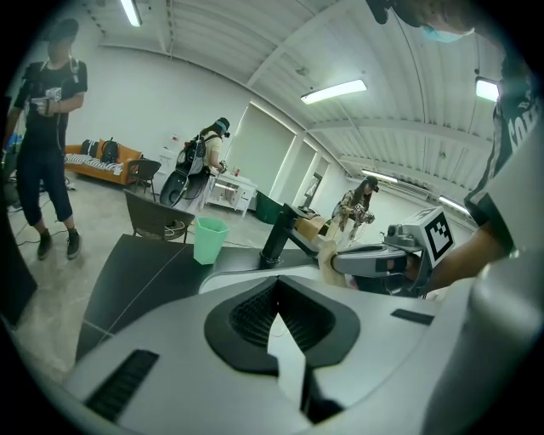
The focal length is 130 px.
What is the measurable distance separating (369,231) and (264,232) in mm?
3868

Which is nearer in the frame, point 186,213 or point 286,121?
point 186,213

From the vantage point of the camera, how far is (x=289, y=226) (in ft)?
1.18

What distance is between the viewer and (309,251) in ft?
0.93

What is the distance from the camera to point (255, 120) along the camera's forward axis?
264.1 cm

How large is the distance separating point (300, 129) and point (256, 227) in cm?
297.3

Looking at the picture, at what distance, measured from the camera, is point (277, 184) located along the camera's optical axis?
3.62 m

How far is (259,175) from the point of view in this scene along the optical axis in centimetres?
330.8

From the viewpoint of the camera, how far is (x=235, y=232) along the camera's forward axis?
207.5 cm

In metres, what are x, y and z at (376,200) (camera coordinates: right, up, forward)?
(3.732, 0.490, 3.882)

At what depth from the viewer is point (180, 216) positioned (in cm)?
71.6

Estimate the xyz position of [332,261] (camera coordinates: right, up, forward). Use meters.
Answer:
(0.089, -0.071, 0.175)

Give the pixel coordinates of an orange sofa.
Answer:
(96, 162)

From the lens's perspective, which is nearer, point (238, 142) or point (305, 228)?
point (238, 142)

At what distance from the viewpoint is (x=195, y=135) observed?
212.4 cm

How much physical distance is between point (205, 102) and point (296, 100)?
191.8cm

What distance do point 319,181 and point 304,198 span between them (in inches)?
33.11

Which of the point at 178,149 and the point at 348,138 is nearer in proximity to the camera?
the point at 178,149

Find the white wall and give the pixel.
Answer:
(154, 94)
